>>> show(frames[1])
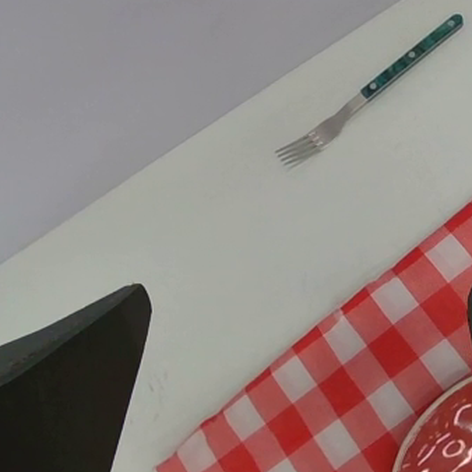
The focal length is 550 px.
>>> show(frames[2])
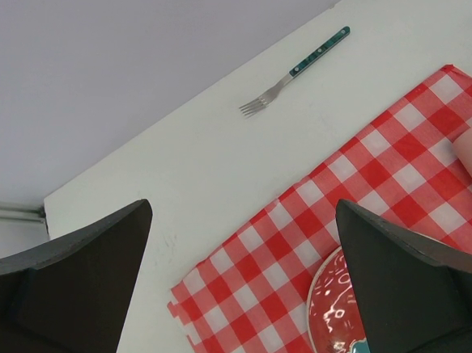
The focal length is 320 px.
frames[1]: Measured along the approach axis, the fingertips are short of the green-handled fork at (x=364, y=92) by 35.7 centimetres.
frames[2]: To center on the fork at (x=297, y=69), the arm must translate right.
